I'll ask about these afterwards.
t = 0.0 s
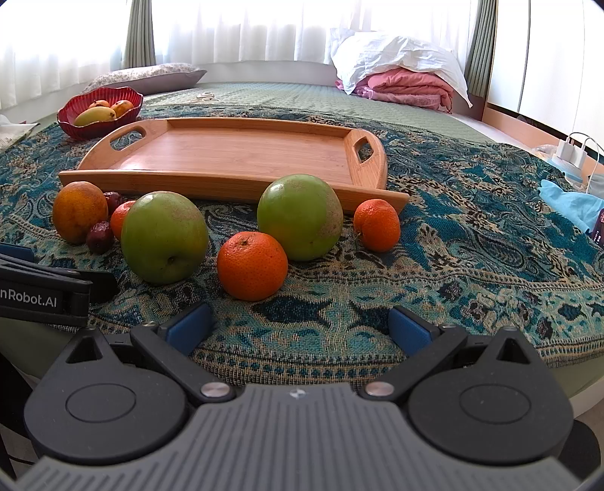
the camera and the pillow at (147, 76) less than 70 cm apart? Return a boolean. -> false
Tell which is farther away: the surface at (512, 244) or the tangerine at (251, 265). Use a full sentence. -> Looking at the surface at (512, 244) and the tangerine at (251, 265), the one further back is the surface at (512, 244).
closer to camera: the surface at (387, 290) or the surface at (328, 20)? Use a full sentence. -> Of the surface at (387, 290) and the surface at (328, 20), the shallower in depth is the surface at (387, 290).
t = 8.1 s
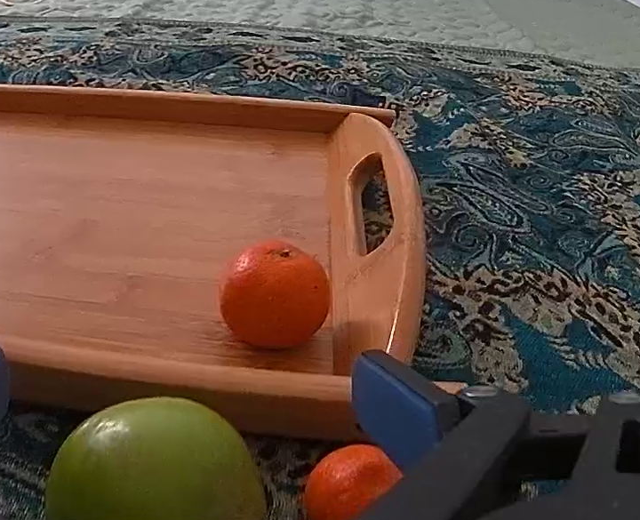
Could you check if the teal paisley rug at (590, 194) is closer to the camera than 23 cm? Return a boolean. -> false
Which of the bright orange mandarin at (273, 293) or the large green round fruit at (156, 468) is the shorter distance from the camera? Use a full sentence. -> Depth-wise, of the bright orange mandarin at (273, 293) and the large green round fruit at (156, 468), the nearer is the large green round fruit.
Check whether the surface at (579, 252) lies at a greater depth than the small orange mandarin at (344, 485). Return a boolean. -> true
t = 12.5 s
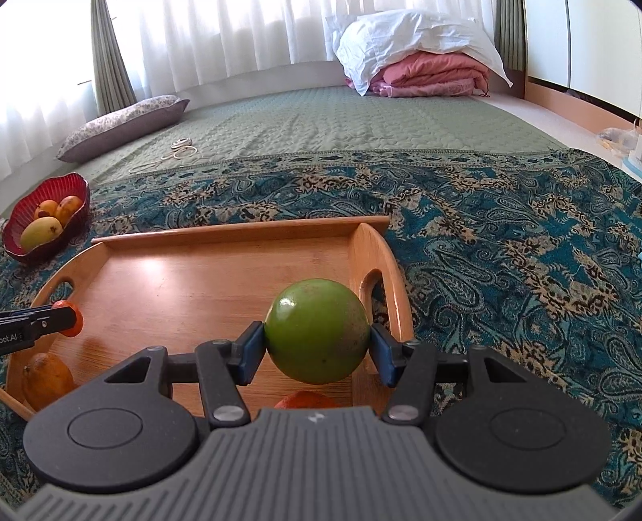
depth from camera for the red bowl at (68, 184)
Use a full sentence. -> The range from the camera to the red bowl at (68, 184) is 44.2 cm.
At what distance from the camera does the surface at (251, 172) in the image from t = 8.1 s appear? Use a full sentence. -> The distance from the camera to the surface at (251, 172) in the image from t = 8.1 s is 36.3 cm.
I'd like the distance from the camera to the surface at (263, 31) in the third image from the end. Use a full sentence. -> The surface at (263, 31) in the third image from the end appears at a camera distance of 136.0 cm.
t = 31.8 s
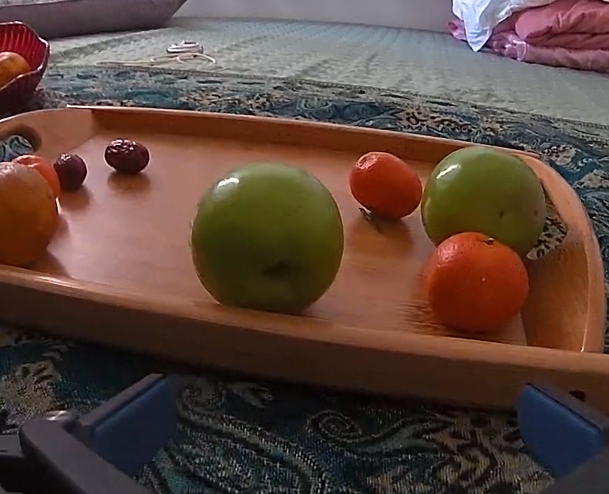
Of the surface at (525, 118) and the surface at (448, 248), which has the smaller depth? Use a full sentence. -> Of the surface at (525, 118) and the surface at (448, 248), the lower depth value goes to the surface at (448, 248).
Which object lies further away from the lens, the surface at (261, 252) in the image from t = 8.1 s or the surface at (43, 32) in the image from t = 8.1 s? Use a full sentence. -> Between the surface at (261, 252) in the image from t = 8.1 s and the surface at (43, 32) in the image from t = 8.1 s, the greater distance from the camera belongs to the surface at (43, 32) in the image from t = 8.1 s.
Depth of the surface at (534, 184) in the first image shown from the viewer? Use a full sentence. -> Measured from the camera, the surface at (534, 184) in the first image shown is 39.4 cm away.
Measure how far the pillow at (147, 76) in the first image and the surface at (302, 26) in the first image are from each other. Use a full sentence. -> The Euclidean distance from the pillow at (147, 76) in the first image to the surface at (302, 26) in the first image measures 93.6 cm.
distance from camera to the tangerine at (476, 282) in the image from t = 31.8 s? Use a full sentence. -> Measured from the camera, the tangerine at (476, 282) in the image from t = 31.8 s is 19.5 cm away.
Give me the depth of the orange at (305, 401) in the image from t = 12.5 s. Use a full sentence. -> The orange at (305, 401) in the image from t = 12.5 s has a depth from the camera of 12.5 cm.
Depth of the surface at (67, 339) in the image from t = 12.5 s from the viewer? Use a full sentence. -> The distance between the lens and the surface at (67, 339) in the image from t = 12.5 s is 21.3 cm.
